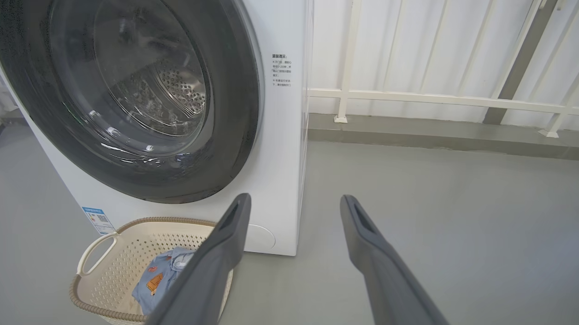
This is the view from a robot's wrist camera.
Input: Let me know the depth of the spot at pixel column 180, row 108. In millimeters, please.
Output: 431 mm
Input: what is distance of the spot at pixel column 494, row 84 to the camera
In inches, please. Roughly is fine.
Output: 39 in
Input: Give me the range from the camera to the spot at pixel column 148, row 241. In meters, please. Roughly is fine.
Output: 0.54 m
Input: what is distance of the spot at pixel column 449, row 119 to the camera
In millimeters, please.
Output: 1165 mm
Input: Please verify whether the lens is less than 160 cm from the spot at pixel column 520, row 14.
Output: Yes
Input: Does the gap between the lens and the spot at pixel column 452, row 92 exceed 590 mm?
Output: Yes
